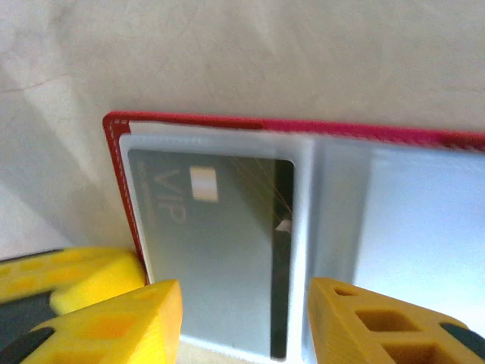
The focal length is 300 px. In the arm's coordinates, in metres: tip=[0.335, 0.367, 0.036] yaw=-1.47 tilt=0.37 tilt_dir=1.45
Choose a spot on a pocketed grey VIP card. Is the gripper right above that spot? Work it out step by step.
Pocketed grey VIP card: at (205, 242)
Spot straight below the gripper: (251, 281)
Error right in the picture ≈ -0.016 m
Error up in the picture ≈ 0.012 m
Picture right, in the arm's axes = (cos(yaw), sin(yaw)) = (cos(-1.47), sin(-1.47)) = (0.101, -0.995)
Picture up, in the arm's axes = (-sin(yaw), cos(yaw)) = (0.995, 0.101)
Move = error right * picture right + error up * picture up = -0.016 * (0.101, -0.995) + 0.012 * (0.995, 0.101) = (0.010, 0.017) m
New position = tip + move = (0.335, 0.367) + (0.010, 0.017) = (0.345, 0.384) m
Length of the move = sqrt(0.010^2 + 0.017^2) = 0.01972 m
Lined up (within 0.02 m)? 0.01972 < 0.02, so yes
